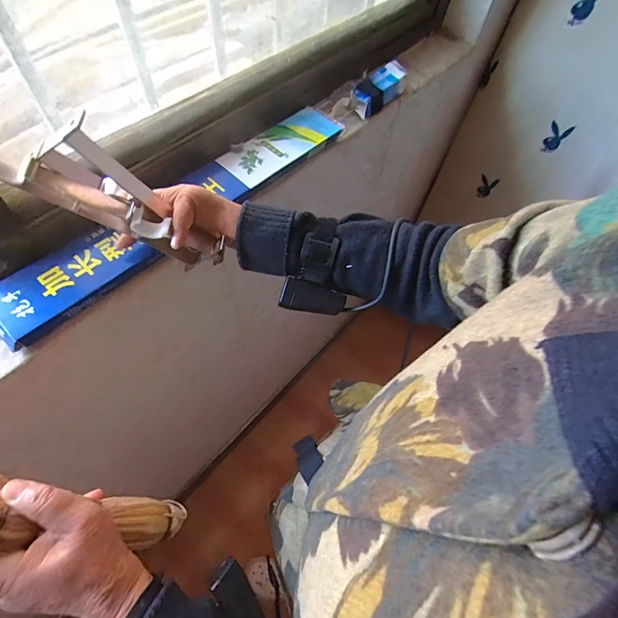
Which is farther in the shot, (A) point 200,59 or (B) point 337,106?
(A) point 200,59

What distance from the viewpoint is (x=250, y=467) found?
1408 millimetres

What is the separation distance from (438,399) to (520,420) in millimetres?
55

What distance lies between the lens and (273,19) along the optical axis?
63.2 cm

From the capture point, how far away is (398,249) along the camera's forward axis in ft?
1.173

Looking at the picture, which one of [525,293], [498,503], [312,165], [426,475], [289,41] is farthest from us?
[289,41]

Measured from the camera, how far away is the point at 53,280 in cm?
35.5

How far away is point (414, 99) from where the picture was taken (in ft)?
2.237

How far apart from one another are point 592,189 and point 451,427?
904mm

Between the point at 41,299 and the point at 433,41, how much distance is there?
33.69 inches

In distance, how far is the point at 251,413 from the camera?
1.341 metres

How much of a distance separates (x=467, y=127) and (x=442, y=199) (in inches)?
9.65

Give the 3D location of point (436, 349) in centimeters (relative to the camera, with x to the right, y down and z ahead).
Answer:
(9.0, 2.9, 25.7)

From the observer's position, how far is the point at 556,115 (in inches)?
32.42

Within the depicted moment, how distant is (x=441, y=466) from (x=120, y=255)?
0.366 meters

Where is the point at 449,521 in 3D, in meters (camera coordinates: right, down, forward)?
(0.055, 0.083, 0.142)

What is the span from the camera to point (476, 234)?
299 mm

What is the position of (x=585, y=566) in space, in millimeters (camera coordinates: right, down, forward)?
(82, 76, 110)

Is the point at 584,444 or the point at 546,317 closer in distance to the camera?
the point at 584,444

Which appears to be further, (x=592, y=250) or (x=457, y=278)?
(x=457, y=278)

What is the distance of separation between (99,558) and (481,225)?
398 mm

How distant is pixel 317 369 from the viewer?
1.375m

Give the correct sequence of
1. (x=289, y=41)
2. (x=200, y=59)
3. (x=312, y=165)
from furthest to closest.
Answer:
(x=200, y=59)
(x=289, y=41)
(x=312, y=165)
